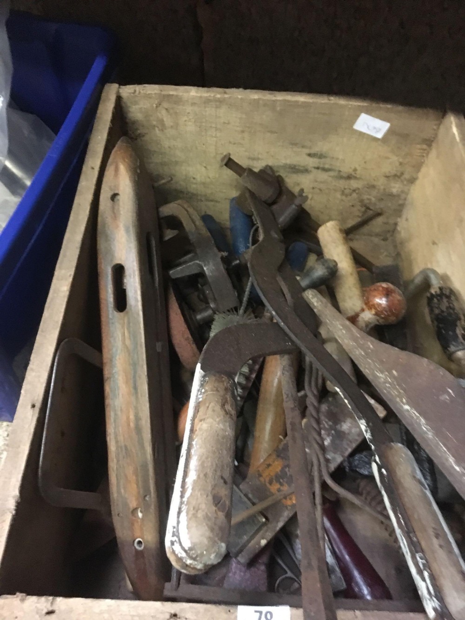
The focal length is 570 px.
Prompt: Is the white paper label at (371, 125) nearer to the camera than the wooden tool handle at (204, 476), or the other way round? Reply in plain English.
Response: Should be the wooden tool handle.

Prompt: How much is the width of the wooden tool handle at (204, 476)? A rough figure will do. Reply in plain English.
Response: Maybe 3 centimeters.

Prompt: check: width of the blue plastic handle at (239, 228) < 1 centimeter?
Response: No

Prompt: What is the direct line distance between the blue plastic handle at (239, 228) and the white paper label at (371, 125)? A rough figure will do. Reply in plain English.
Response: Approximately 17 centimeters.

